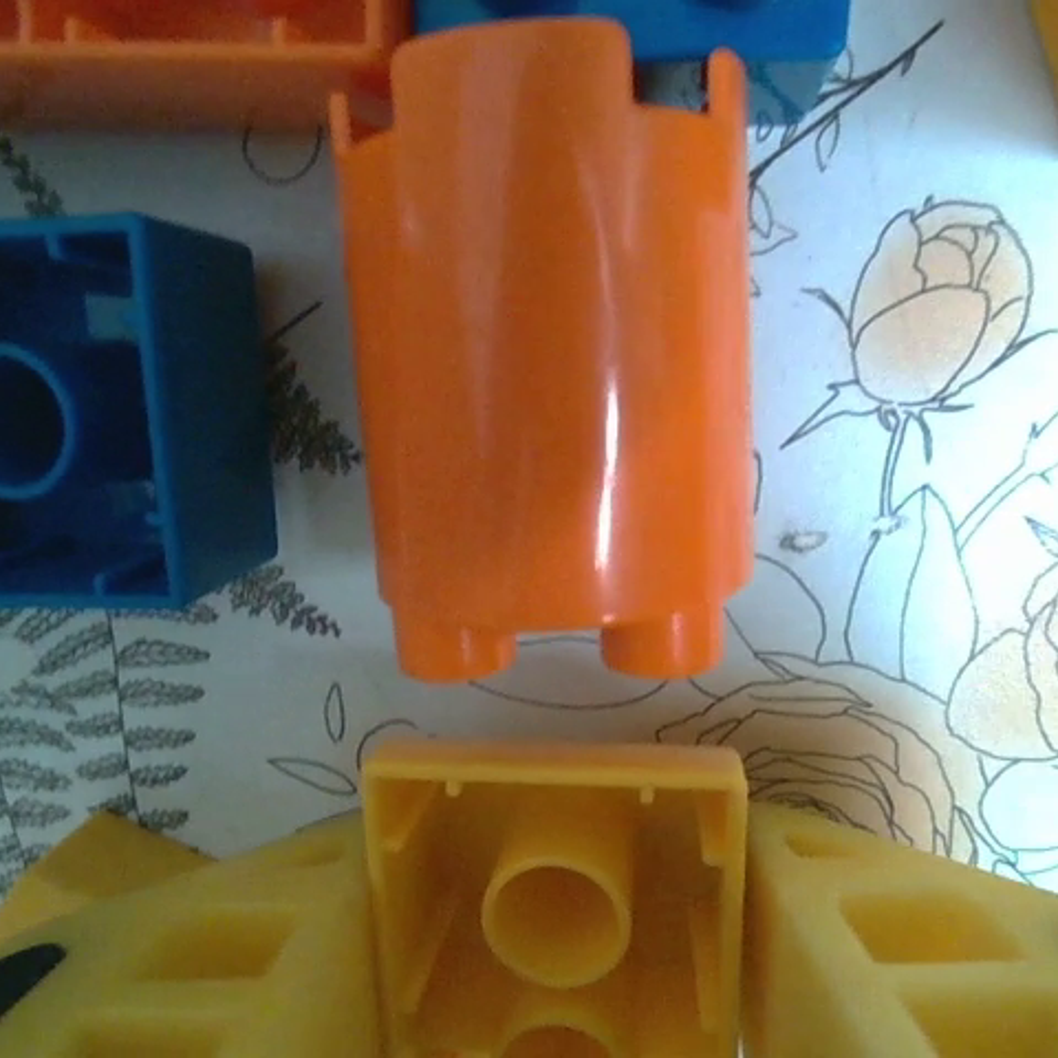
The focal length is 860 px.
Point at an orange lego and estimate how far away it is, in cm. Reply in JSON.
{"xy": [543, 355], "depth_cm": 5.5}
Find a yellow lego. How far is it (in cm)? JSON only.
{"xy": [554, 827], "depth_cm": 7.8}
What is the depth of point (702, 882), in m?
0.084
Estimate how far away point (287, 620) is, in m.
0.095
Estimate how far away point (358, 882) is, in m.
0.074
